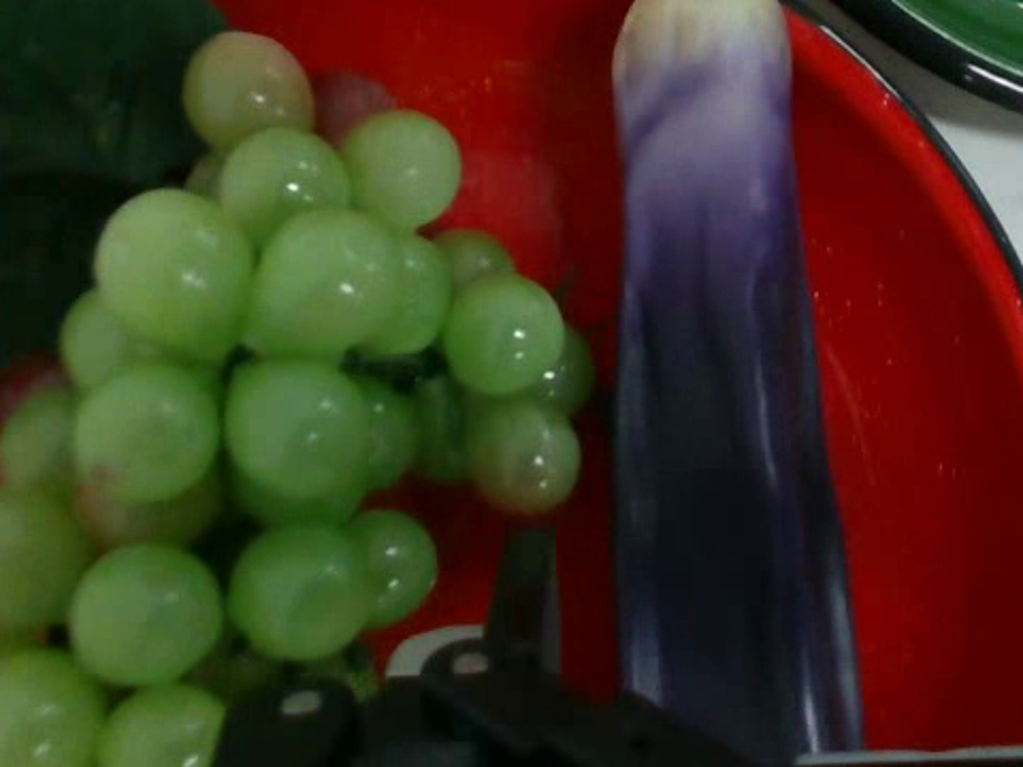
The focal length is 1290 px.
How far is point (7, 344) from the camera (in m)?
0.232
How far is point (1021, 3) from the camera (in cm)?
27.2
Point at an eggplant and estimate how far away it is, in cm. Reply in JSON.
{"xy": [729, 403], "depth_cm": 21.3}
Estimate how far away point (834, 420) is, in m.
0.267
